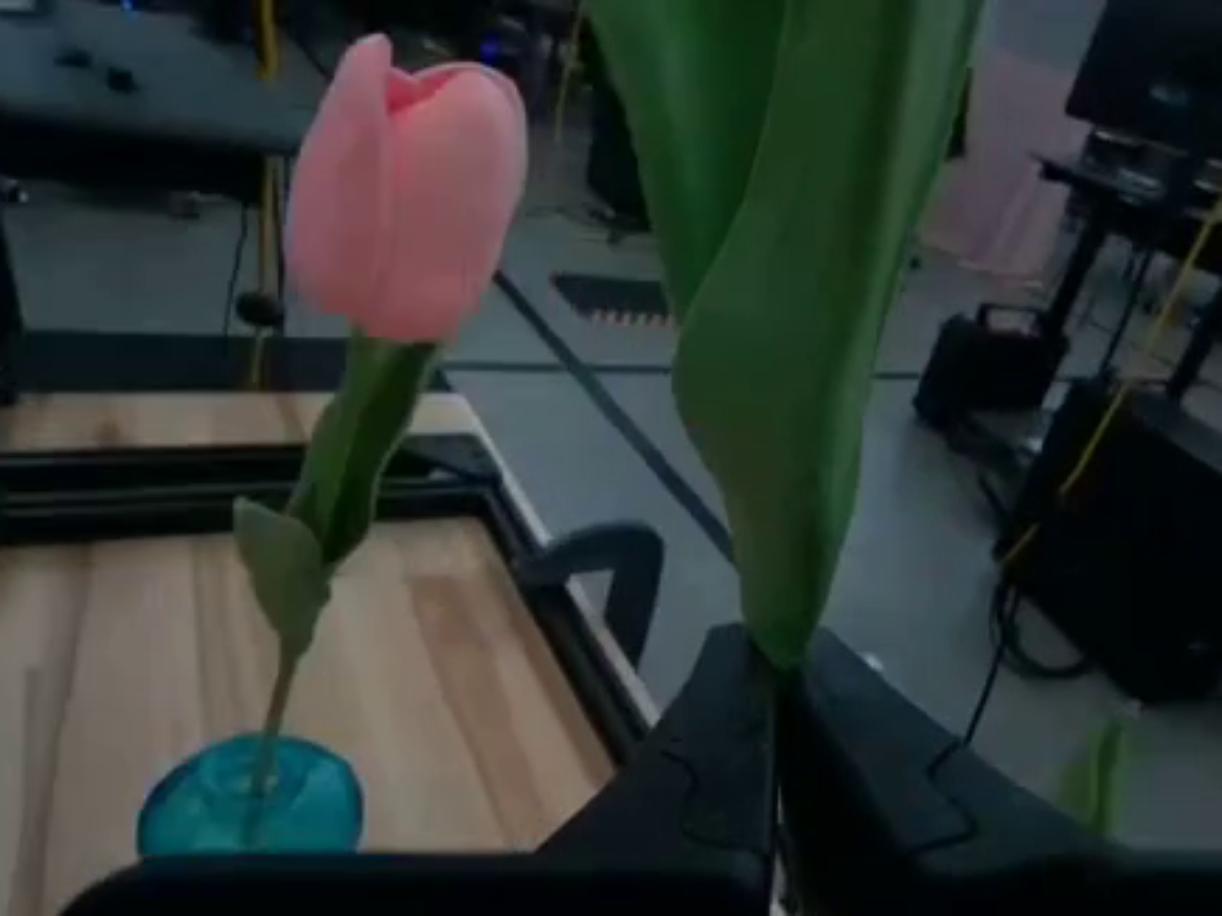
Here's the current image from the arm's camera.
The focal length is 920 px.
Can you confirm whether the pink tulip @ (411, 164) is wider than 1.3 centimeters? Yes.
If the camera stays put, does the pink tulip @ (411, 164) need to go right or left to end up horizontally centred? Right.
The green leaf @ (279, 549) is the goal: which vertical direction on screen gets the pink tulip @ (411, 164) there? Down.
